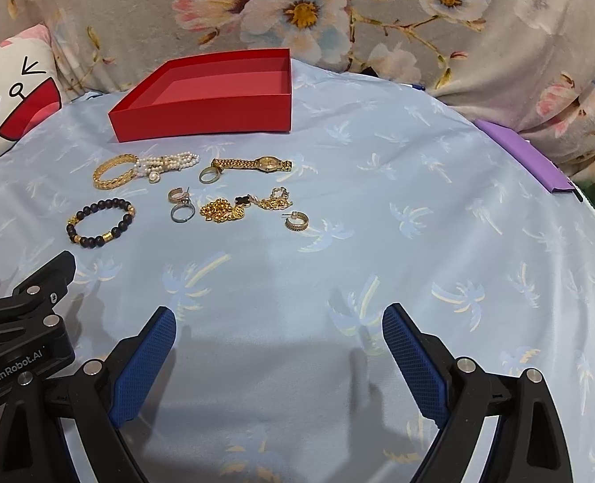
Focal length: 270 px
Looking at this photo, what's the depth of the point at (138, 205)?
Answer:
21.0 cm or so.
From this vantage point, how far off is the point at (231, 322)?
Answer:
Around 14.5 cm.
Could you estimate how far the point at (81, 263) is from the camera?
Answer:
That's 15.9 cm.
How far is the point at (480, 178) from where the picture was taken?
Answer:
About 29.6 cm from the camera.
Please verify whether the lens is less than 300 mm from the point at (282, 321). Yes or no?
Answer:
Yes.
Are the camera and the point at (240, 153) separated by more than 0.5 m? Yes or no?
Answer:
No.
